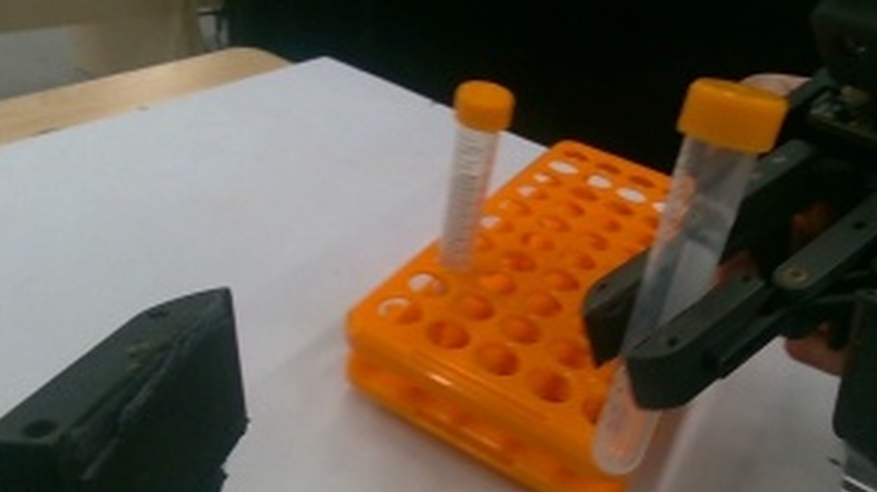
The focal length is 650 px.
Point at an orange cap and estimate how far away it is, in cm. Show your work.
Pixel: (732, 117)
Edges: (688, 100), (776, 129)
Apparent size = √((776 − 688)² + (129 − 100)²) = 93 px
Real size ≈ 1.9 cm
Depth = focal length × real size ÷ apparent size = 650 × 1.9 ÷ 93 = 13.3 cm
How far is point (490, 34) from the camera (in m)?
1.19
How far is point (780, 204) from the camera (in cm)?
19.1
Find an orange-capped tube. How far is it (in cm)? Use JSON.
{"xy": [481, 99], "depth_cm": 23.9}
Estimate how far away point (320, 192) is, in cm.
41.7
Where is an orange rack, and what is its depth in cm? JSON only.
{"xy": [469, 350], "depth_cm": 25.1}
